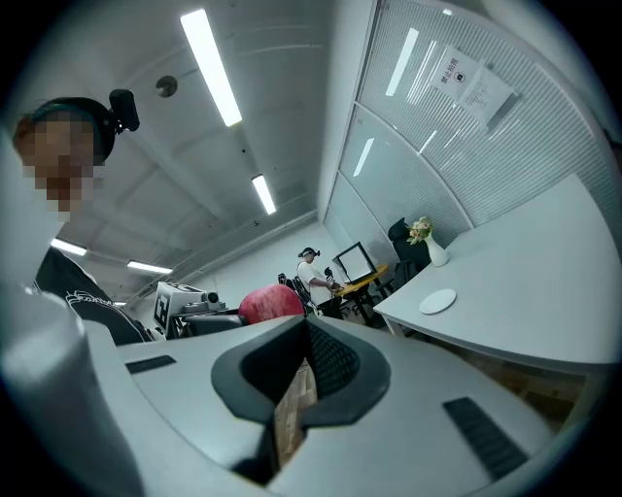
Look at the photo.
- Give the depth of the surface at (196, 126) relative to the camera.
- About 1.60 metres from the camera.
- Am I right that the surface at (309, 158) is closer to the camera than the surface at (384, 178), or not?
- No.
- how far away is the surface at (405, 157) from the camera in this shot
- Maybe 1.12 metres.
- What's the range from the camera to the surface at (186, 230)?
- Depth: 3.37 metres.
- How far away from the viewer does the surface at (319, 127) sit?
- Roughly 2.01 metres.
